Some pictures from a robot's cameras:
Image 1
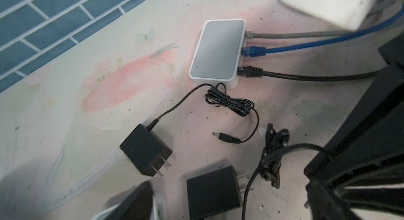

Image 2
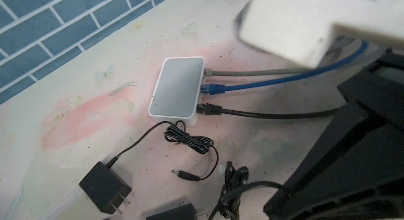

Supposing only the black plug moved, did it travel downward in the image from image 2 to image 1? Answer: no
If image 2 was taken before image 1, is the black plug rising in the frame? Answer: yes
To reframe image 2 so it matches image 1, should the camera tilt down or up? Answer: down
